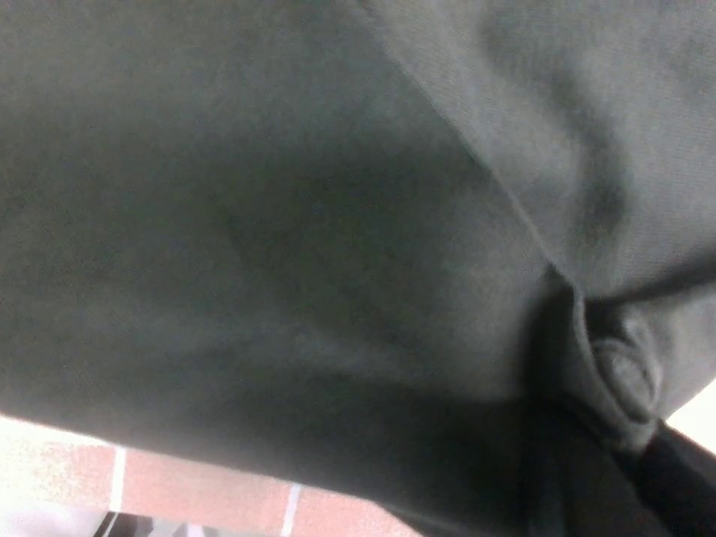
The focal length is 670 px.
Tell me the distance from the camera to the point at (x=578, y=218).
~13.4 cm
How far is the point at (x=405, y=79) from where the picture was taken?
~13.6 cm
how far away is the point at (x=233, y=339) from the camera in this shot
~13.9 cm
